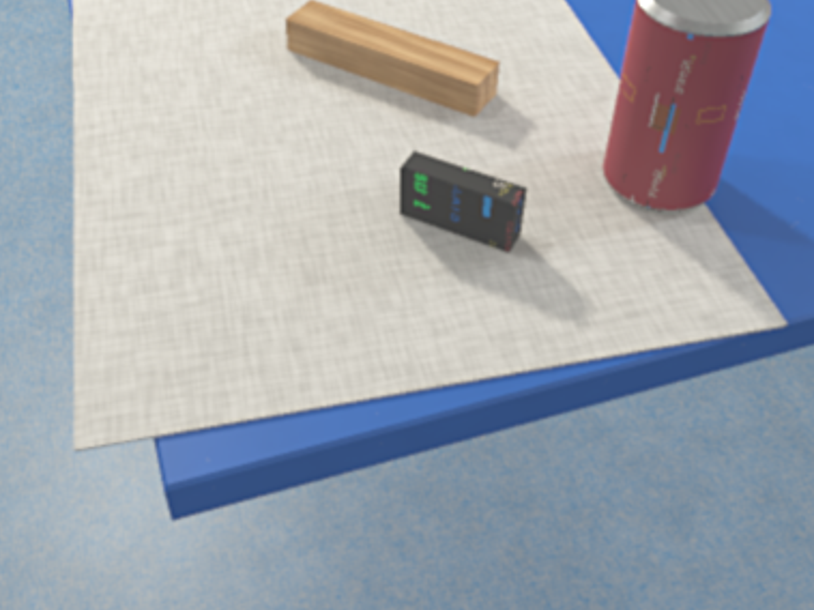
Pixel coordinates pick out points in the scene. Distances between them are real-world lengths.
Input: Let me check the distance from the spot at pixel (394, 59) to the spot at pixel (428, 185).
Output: Roughly 13 cm.
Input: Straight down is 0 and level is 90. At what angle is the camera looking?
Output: Roughly 43°.
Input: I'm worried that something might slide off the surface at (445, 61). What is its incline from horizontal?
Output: Roughly 1°.
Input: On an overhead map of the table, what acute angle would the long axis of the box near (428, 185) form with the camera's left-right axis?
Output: Roughly 27°.
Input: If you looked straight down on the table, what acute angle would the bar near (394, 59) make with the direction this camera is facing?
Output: Roughly 60°.
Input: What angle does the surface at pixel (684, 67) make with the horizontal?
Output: Roughly 90°.
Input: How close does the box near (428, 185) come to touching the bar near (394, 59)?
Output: Roughly 9 cm.
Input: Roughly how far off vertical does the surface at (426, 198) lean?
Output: Roughly 0°.
